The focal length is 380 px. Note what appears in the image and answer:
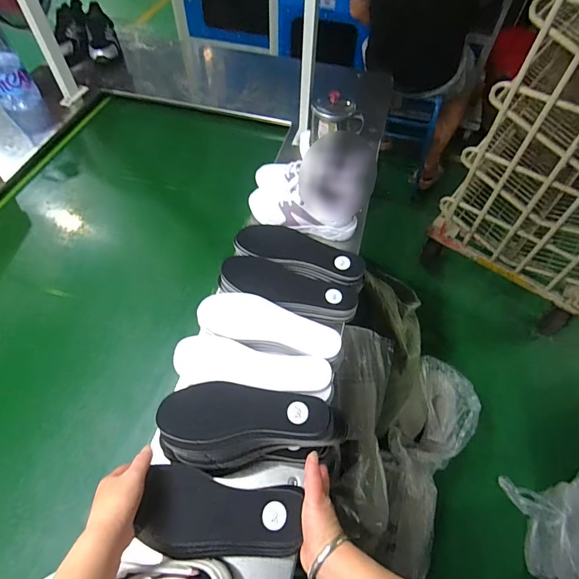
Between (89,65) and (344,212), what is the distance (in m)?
0.983

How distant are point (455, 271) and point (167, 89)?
1.570m

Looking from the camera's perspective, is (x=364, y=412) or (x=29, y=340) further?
(x=364, y=412)

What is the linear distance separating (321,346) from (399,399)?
0.639 meters

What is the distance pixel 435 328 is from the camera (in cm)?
163.5

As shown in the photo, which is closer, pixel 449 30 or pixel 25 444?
pixel 25 444

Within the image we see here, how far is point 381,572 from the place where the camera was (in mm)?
356

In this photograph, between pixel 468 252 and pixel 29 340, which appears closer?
pixel 29 340

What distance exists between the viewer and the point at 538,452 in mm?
1342

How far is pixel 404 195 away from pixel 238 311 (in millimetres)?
1668

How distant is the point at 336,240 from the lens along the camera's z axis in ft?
2.494

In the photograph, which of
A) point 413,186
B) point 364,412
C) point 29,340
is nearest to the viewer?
point 29,340

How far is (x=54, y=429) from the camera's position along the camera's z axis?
577mm

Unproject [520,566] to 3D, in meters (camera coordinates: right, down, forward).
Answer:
(0.678, 0.814, 1.103)

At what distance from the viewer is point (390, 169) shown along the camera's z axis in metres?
2.038

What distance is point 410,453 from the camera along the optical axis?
1.074 metres

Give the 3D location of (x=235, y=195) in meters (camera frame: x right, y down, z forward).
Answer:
(-0.134, -0.230, 0.924)

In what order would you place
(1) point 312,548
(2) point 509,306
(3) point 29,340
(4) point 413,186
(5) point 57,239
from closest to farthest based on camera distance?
(1) point 312,548 < (3) point 29,340 < (5) point 57,239 < (2) point 509,306 < (4) point 413,186

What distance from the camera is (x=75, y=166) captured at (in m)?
0.920

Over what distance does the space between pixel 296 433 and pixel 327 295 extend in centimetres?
23.9

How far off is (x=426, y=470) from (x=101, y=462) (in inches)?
34.84

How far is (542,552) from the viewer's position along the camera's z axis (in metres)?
1.048

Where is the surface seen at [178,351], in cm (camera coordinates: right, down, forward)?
(-16.9, 9.4, 57.1)
